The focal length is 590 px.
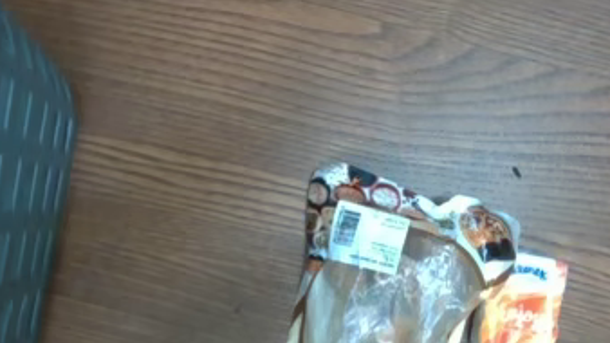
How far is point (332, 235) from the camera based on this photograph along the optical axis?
38.2 cm

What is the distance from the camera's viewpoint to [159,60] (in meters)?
0.416

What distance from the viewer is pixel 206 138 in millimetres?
410

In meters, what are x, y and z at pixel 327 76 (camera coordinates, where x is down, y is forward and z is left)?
(-0.065, 0.414, -0.017)

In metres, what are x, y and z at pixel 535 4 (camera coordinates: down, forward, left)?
(-0.120, 0.419, -0.166)

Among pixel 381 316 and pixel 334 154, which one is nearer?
pixel 381 316

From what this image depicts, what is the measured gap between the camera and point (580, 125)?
16.13 inches

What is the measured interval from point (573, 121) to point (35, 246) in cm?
36.5

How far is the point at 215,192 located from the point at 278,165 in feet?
0.153

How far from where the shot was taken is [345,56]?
415mm

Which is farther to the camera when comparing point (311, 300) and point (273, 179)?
point (273, 179)

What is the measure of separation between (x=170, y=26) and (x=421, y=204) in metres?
0.209

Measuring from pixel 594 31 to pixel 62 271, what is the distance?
40.9 centimetres

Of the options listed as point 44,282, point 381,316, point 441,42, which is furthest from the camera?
point 441,42

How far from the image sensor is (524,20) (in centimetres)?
41.8

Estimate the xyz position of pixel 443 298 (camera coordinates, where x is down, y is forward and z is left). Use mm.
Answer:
(82, 364, -89)

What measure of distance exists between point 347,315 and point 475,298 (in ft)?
0.280

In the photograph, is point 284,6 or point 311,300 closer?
point 311,300

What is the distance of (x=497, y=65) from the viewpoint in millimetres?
414

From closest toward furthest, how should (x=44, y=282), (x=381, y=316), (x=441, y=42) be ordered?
1. (x=381, y=316)
2. (x=44, y=282)
3. (x=441, y=42)

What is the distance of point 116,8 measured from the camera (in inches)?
16.52

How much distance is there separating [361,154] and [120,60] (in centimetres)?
17.5

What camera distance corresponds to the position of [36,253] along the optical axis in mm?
365
